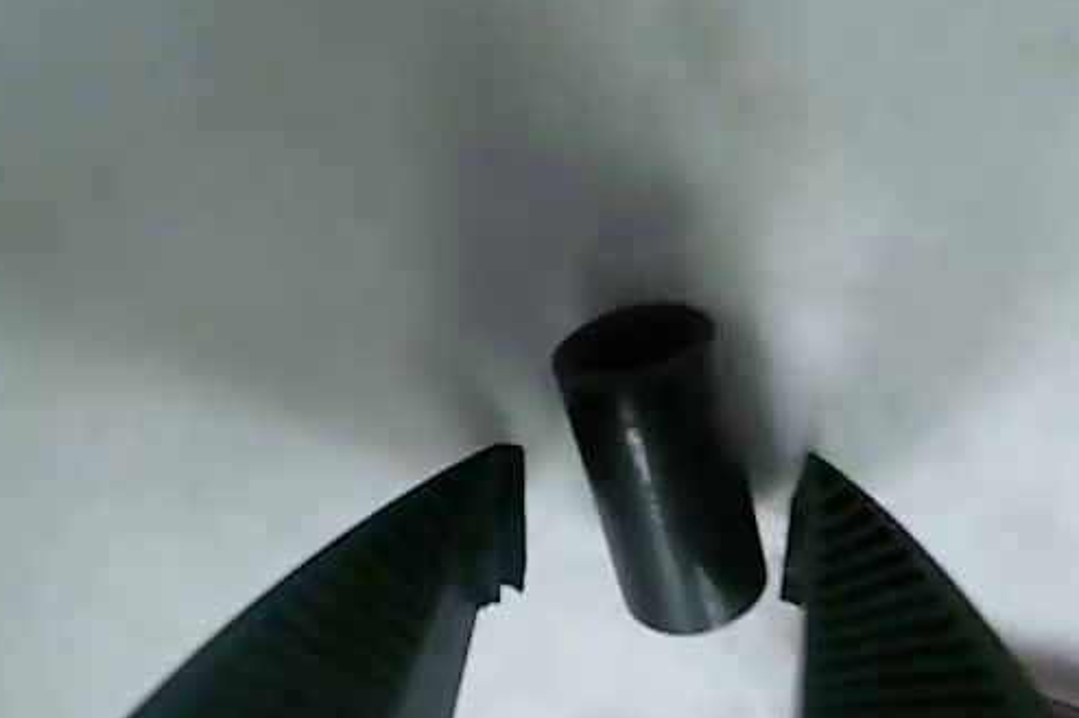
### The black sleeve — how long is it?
Looks like 3.9 cm.

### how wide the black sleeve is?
Maybe 1.7 cm.

